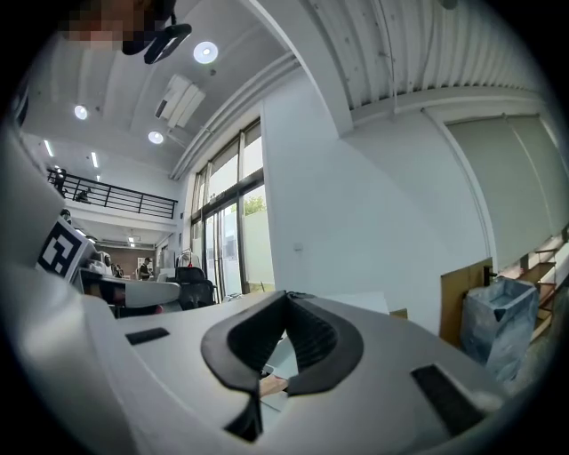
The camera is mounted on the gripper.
point (332, 165) vs point (240, 186) closest: Point (332, 165)
greater camera distance (point (312, 229), point (226, 194)): Point (226, 194)
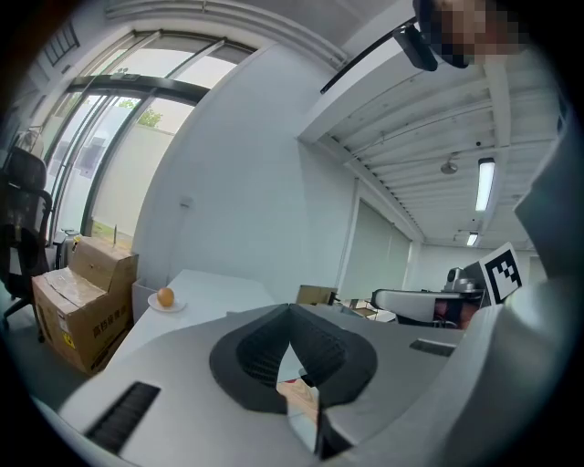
point (285, 232) vs point (344, 292) closest: Point (285, 232)
greater camera distance (point (360, 127), point (183, 146)): Point (360, 127)
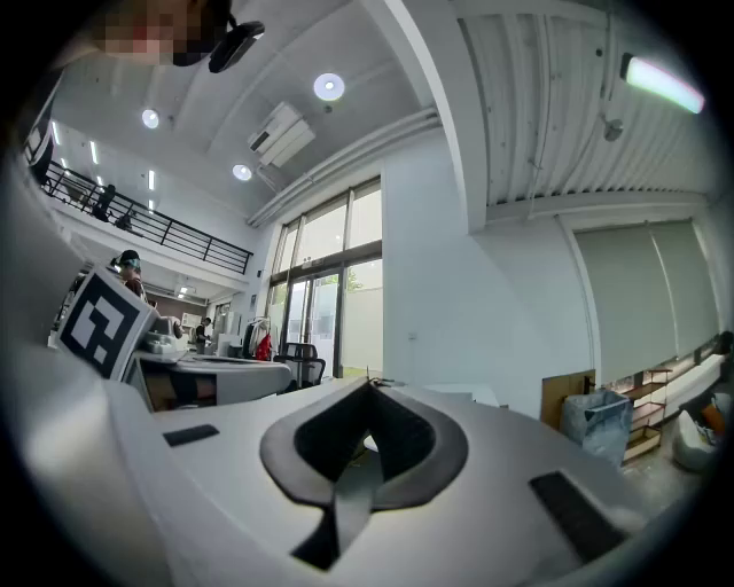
point (262, 210) vs point (396, 151) closest: Point (396, 151)
greater camera distance (point (427, 202), point (366, 151)): Point (366, 151)
